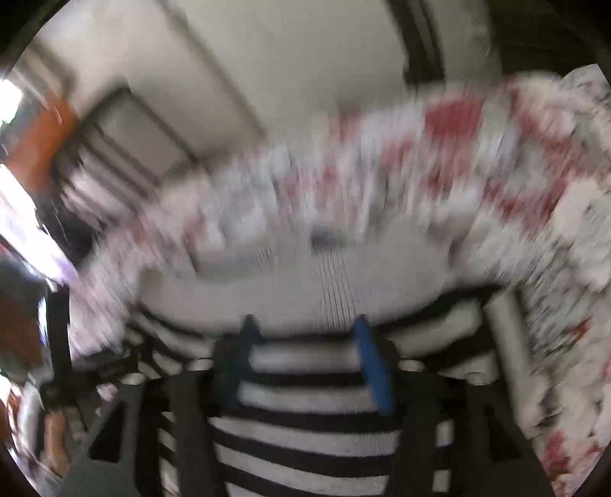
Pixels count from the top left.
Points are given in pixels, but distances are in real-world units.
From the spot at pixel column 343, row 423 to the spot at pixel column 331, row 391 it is 2.2 centimeters.
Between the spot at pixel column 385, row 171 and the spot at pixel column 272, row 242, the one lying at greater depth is the spot at pixel column 272, row 242.
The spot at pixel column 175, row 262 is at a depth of 23.7 centimeters.
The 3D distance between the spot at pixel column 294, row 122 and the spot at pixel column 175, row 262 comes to 51.5 centimeters.
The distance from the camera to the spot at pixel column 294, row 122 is 56.7 centimeters.
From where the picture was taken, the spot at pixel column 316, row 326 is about 15.0 centimeters away.
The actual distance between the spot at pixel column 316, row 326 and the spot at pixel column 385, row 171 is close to 11.8 centimeters.
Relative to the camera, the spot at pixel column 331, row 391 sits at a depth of 12.3 centimeters.
